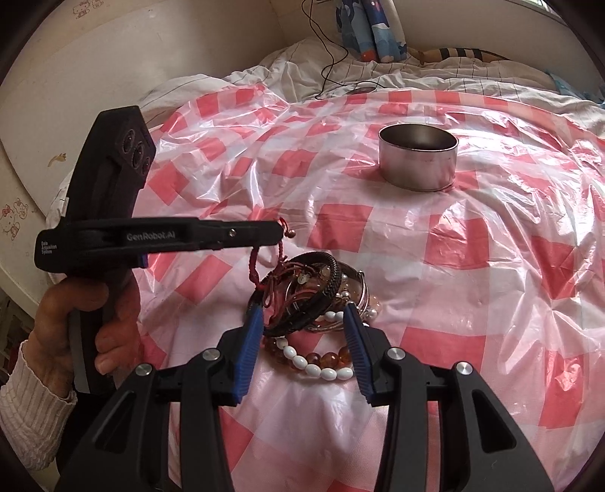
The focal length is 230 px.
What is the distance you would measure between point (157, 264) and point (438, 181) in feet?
1.171

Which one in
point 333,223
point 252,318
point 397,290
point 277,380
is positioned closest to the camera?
point 252,318

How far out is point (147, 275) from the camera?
251mm

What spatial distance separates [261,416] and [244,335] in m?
0.073

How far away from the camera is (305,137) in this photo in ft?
1.183

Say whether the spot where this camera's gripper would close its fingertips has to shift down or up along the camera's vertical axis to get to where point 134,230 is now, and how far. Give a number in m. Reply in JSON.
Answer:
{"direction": "up", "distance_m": 0.048}

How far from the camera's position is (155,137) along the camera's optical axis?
328mm

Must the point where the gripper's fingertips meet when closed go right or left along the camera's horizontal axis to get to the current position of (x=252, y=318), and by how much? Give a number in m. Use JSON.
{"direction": "left", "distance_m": 0.026}

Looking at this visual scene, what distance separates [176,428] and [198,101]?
0.549 metres

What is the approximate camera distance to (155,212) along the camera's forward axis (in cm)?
31.1

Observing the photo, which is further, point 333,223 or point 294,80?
point 294,80

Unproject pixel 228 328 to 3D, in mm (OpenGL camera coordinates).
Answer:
(-60, -59, -172)

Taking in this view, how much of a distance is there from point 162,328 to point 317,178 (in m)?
0.246

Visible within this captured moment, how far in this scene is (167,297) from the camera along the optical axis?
21.9cm

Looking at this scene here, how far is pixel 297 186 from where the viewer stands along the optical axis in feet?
0.953

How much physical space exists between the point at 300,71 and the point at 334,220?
71.6 centimetres

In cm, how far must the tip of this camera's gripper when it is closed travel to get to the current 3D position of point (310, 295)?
2.3

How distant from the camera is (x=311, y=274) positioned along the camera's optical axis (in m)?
0.167

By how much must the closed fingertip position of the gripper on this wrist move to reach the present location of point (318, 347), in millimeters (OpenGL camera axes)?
(9, -28, -22)

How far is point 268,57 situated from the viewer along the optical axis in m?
0.683

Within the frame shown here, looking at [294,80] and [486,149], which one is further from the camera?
[294,80]

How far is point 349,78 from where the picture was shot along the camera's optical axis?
2.021ft

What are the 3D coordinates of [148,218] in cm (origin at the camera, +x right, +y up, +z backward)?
(-7.3, 1.7, -9.2)

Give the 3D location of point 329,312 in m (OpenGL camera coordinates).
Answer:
(0.018, -0.041, -0.159)

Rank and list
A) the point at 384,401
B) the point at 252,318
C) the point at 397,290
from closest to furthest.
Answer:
the point at 384,401 → the point at 252,318 → the point at 397,290

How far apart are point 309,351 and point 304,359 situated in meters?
0.012

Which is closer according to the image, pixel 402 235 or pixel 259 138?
pixel 402 235
